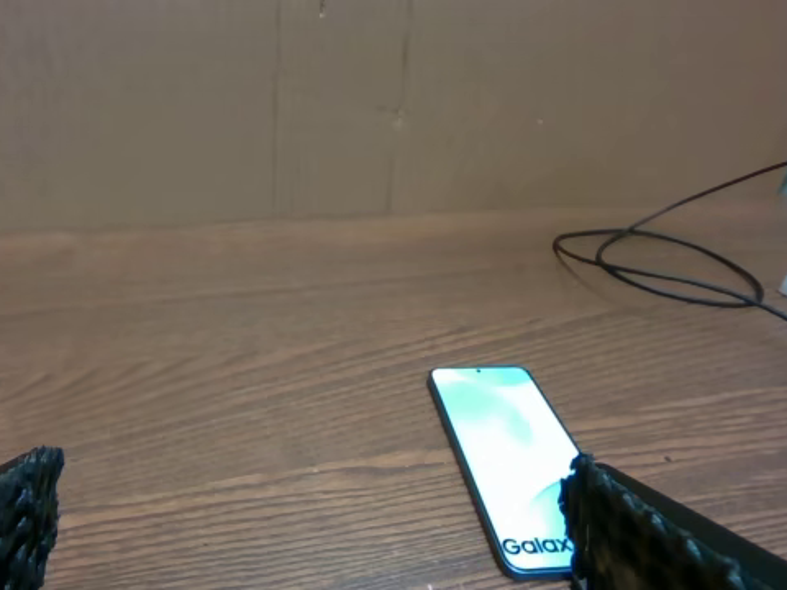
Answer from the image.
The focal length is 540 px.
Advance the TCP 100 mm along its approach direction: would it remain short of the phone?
Yep.
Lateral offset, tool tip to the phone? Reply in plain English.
About 117 mm to the right.
